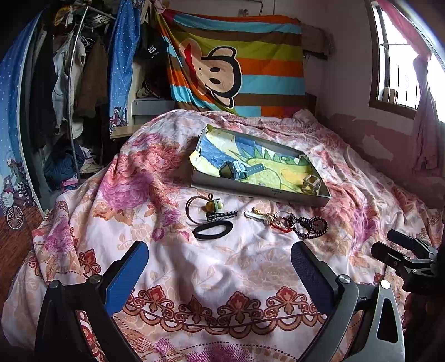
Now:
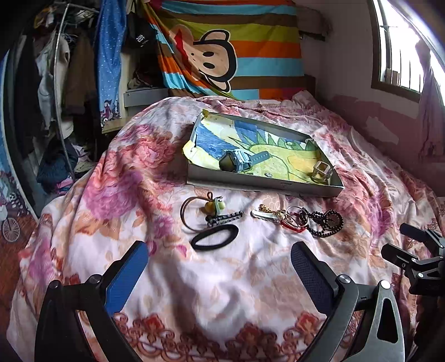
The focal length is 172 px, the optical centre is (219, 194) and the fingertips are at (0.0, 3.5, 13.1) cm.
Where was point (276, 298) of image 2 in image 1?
[261, 278]
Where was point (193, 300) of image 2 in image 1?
[193, 273]
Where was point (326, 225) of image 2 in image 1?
[311, 228]
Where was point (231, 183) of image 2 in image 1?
[228, 189]
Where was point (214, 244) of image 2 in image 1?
[212, 234]
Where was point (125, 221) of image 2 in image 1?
[138, 211]
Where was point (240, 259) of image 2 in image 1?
[233, 249]
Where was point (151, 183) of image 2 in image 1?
[160, 184]
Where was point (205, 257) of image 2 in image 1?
[204, 245]
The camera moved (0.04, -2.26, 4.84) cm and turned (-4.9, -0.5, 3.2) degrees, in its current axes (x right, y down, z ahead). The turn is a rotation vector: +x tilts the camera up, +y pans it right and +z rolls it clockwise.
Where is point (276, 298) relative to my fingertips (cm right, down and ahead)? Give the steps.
Match in image 1: (261, 278)
Lens distortion: too large to triangulate
Estimated depth ≈ 13.9 cm
Right of the camera ≈ 5.5 cm
Down from the camera ≈ 10.2 cm
From the fingertips = (right, down, depth) − fingertips = (5.5, 10.2, 13.9) − (0.0, 3.5, 13.1) = (5.5, 6.7, 0.8) cm
Is that point where the fingertips would close? no
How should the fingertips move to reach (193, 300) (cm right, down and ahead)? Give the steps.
Match in image 1: (193, 273)
Lens distortion: too large to triangulate
Estimated depth ≈ 13.7 cm
Right of the camera ≈ -2.4 cm
Down from the camera ≈ 9.9 cm
From the fingertips = (right, down, depth) − fingertips = (-2.4, 9.9, 13.7) − (0.0, 3.5, 13.1) = (-2.4, 6.4, 0.6) cm
Is that point where the fingertips would close? no
